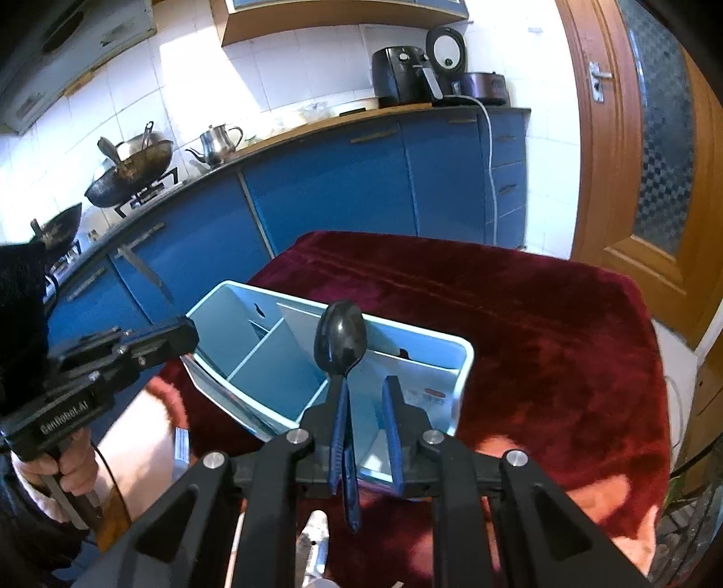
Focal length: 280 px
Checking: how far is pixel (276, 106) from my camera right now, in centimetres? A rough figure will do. 85
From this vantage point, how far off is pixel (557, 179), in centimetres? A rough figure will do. 95
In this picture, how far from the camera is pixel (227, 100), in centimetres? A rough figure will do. 74
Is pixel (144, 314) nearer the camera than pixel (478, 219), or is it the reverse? pixel (144, 314)
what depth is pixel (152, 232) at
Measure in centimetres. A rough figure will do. 48
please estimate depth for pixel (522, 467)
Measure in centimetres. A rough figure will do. 6
